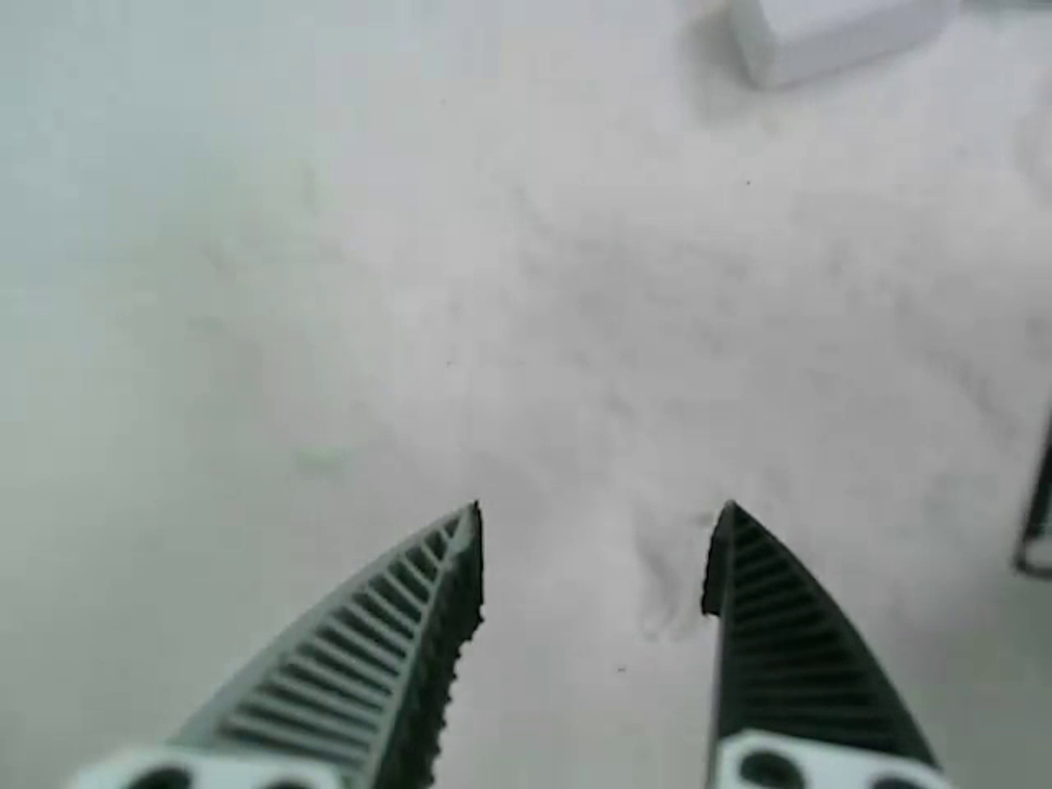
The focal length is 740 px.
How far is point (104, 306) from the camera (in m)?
0.210
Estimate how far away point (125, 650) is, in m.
0.190
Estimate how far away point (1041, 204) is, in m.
0.168
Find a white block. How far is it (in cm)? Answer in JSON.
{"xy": [822, 33], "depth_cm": 16.7}
